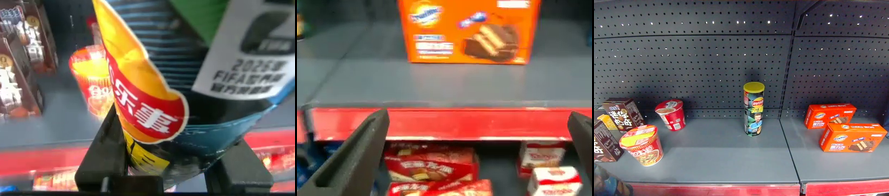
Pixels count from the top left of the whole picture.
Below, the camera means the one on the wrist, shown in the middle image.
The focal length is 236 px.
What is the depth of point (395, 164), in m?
0.558
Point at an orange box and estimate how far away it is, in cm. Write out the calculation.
Location: (468, 28)
Opposite edges: (403, 30), (534, 30)
Apparent size = 534 - 403 = 131 px
True size ≈ 18.2 cm
Distance from the camera = focal length * true size / apparent size = 236 * 18.2 / 131 = 32.8 cm
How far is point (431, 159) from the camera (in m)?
0.552
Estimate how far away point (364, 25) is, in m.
0.450
